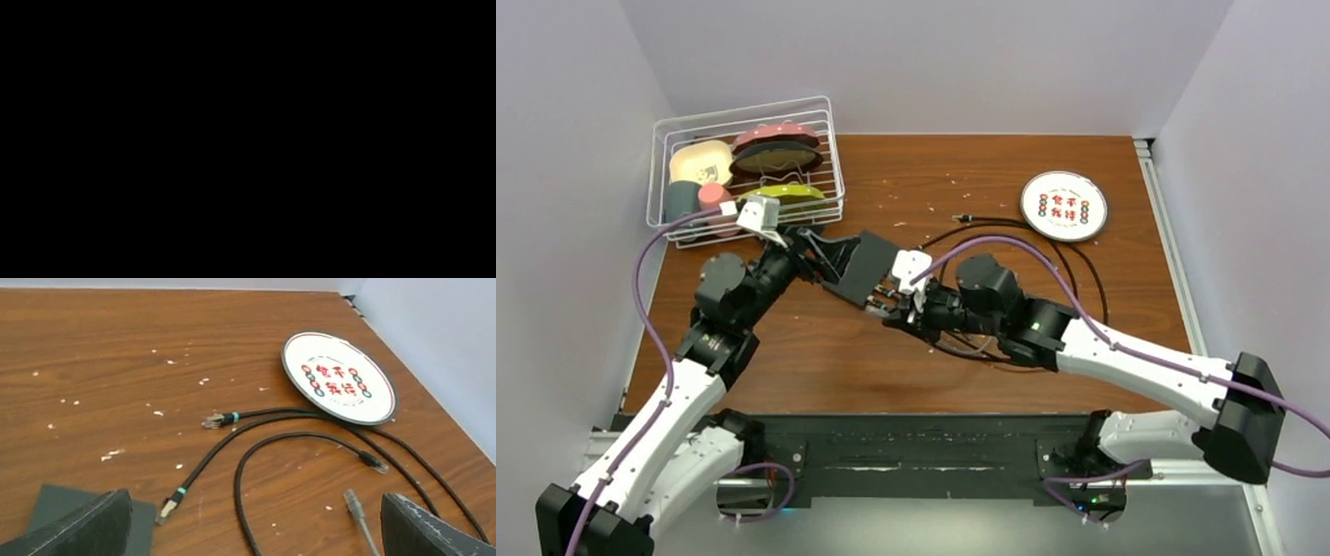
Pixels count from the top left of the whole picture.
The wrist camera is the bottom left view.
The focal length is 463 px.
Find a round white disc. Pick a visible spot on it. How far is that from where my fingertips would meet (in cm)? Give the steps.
Where the fingertips would meet: pixel (254, 503), depth ≈ 14.8 cm
Round white disc: pixel (337, 379), depth ≈ 72.8 cm
Ahead = object depth − fingertip depth = 72.8 − 14.8 = 58.0 cm
Right of the fingertips ≈ 9.9 cm
Down from the fingertips ≈ -10.0 cm
Distance = √(ahead² + right² + down²) = √(58.0² + 9.9² + (-10.0)²) = 59.7 cm
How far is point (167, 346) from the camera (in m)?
0.62
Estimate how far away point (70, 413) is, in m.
0.48
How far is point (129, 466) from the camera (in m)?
0.47
